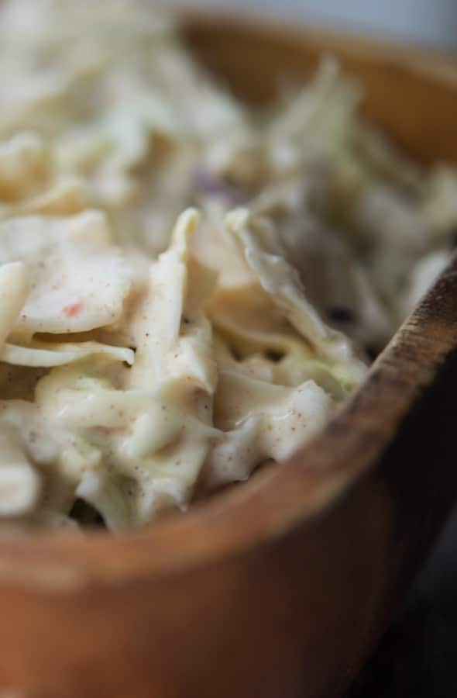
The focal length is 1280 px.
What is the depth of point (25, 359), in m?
0.183
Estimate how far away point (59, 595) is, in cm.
14.7
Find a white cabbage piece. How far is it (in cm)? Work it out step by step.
Pixel: (293, 298)
Edges: (227, 216), (359, 381)
Size in pixels = sqrt((359 - 227)^2 + (381 - 216)^2) = 211 px
True size: about 3.3 cm
Depth = focal length * true size / size in pixels = 1280 * 3.3 / 211 = 20.0 cm
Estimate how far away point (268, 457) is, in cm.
18.3
